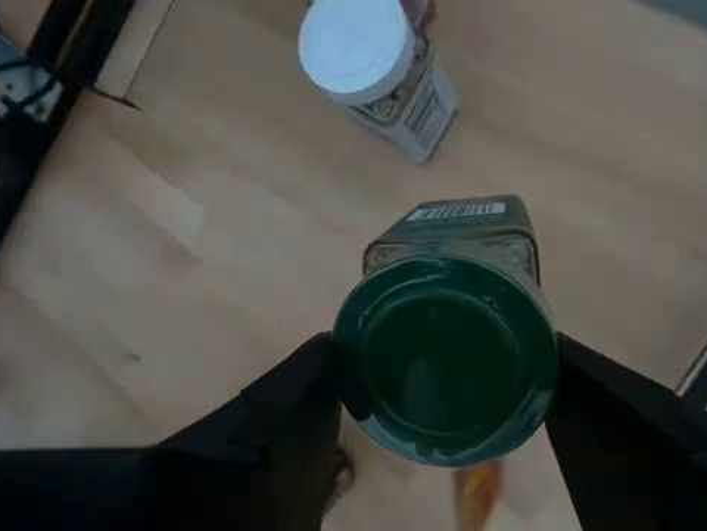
Query: depth check: the point at (536, 132) vs the point at (62, 229), which is farther
Result: the point at (62, 229)
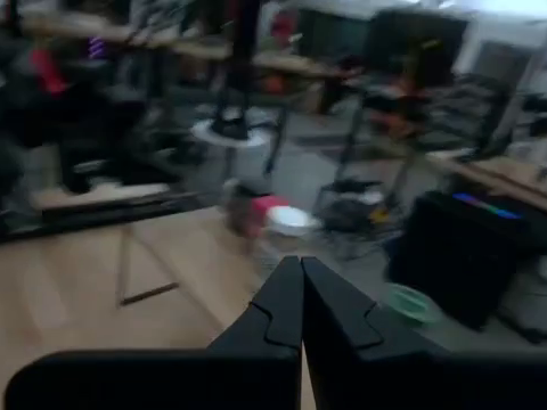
Query: depth check: the point at (65, 163) vs the point at (98, 334), which is farther
Result: the point at (98, 334)
